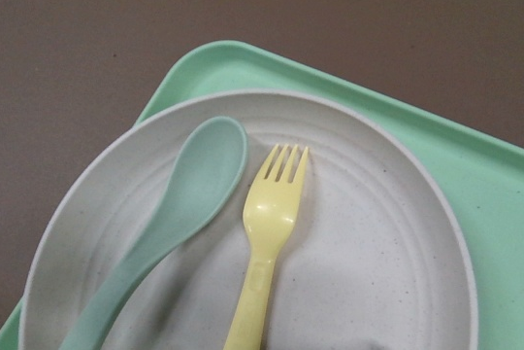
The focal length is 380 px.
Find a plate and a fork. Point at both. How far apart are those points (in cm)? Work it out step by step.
Plate: at (375, 283), depth: about 17.0 cm
Fork: at (273, 198), depth: about 17.6 cm
Gap across the image: about 6.1 cm
Depth gap = 17.6 - 17.0 = 0.6 cm
Straight-line distance = sqrt(gap across the image^2 + depth gap^2) = sqrt(6.1^2 + 0.6^2) = 6.1 cm
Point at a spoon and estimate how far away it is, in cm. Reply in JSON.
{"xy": [211, 161], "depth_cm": 18.4}
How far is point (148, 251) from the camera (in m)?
0.173
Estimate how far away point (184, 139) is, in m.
0.191
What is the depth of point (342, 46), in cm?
21.4
